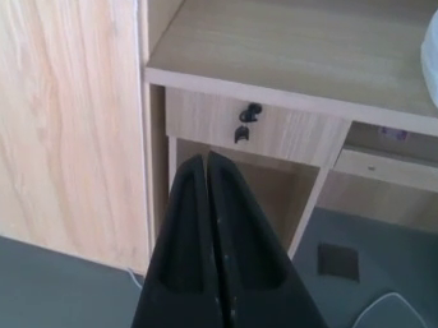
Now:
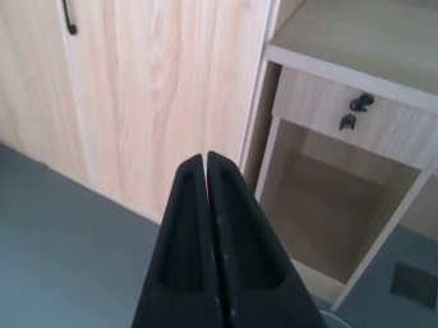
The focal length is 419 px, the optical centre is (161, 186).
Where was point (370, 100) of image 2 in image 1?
[259, 108]
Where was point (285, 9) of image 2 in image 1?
[156, 28]
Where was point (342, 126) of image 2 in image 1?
[238, 138]
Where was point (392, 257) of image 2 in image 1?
[314, 239]
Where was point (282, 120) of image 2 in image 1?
[179, 139]
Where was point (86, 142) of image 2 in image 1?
out of view
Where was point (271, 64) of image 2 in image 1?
[153, 87]
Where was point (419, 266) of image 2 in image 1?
[338, 242]
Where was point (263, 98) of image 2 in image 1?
[155, 120]
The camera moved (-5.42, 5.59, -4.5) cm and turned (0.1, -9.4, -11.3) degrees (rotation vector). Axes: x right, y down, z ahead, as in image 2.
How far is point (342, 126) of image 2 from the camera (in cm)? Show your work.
Match in image 1: (238, 138)
Lens distortion: small
With the camera's turn undone = (238, 138) rotated by (-0.1, 9.4, 11.3) degrees = (320, 160)
Parallax in y = 160 - 126 = 34 px
Pixels from centre = 160 - 186 = -26 px
Depth = (focal length × move down - pixels from centre × move ahead) / parallax = (419 × 5.59 - (-26) × (-4.5)) / 34 = (2342.21 - 117) / 34 = 2225.21 / 34 = 65.4 cm
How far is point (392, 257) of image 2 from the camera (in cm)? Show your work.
Match in image 1: (314, 239)
Lens distortion: small
With the camera's turn undone = (314, 239) rotated by (-0.1, 9.4, 11.3) degrees = (382, 282)
Parallax in y = 282 - 257 = 25 px
Pixels from centre = 282 - 186 = 96 px
Depth = (focal length × move down - pixels from centre × move ahead) / parallax = (419 × 5.59 - 96 × (-4.5)) / 25 = (2342.21 - (-432)) / 25 = 2774.21 / 25 = 111.0 cm
